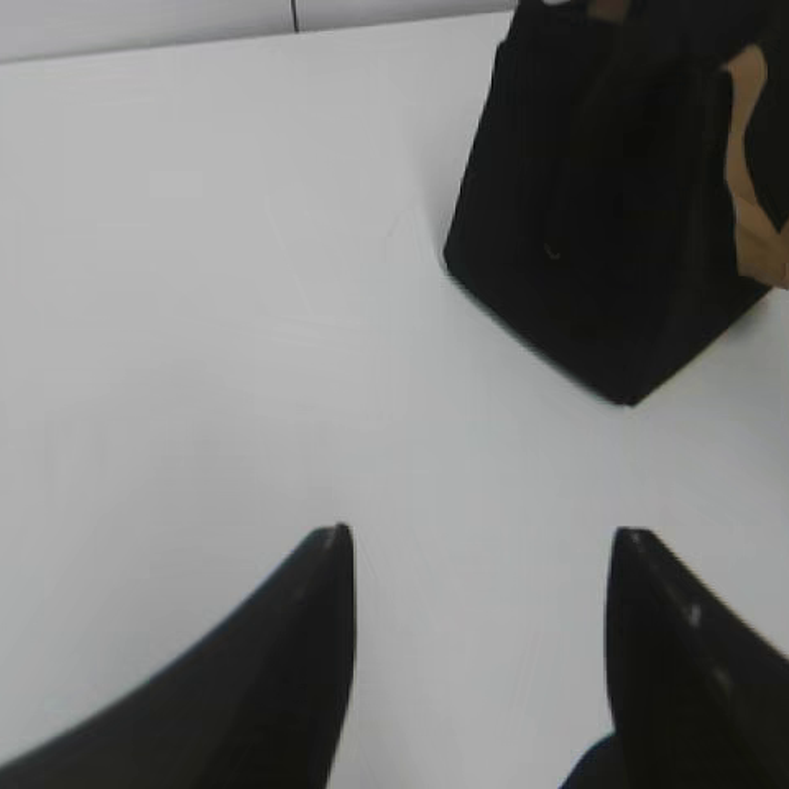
Question: Euclidean distance, fingertips → the boxy black fabric bag seen at [628, 212]? Reply in plain English.
Answer: The Euclidean distance from the gripper fingertips to the boxy black fabric bag seen at [628, 212] is 25.2 cm.

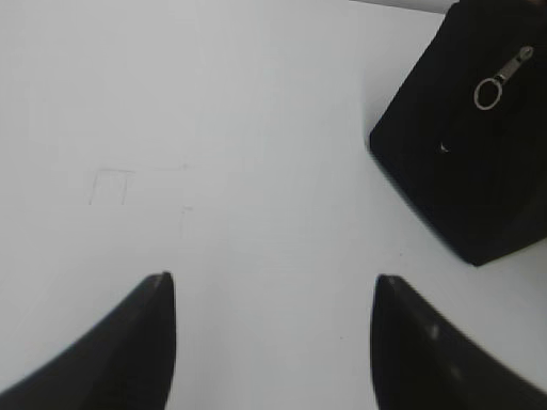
Question: Euclidean distance, fingertips → the zipper seen at [498, 83]? Reply in plain English.
Answer: The Euclidean distance from the gripper fingertips to the zipper seen at [498, 83] is 27.3 cm.

